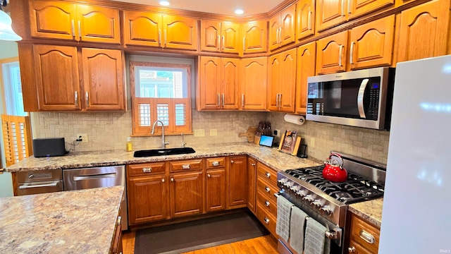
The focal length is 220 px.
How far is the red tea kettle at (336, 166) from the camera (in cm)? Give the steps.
Endpoints: (334, 153), (334, 182)
Real span ≈ 24.3 cm
Span in pixels = 182 − 153 = 29 px
Depth = focal length × real span ÷ span in pixels = 220 × 24.3 ÷ 29 = 184.3 cm
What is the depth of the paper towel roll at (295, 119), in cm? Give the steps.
Endpoints: (283, 117), (305, 121)
Real span ≈ 27.1 cm
Span in pixels = √((305 − 283)² + (121 − 117)²) = 22 px
Depth = focal length × real span ÷ span in pixels = 220 × 27.1 ÷ 22 = 271.0 cm
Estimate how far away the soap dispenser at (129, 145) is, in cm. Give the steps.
Endpoints: (129, 136), (129, 151)
Real span ≈ 20.1 cm
Span in pixels = 151 − 136 = 15 px
Depth = focal length × real span ÷ span in pixels = 220 × 20.1 ÷ 15 = 294.8 cm
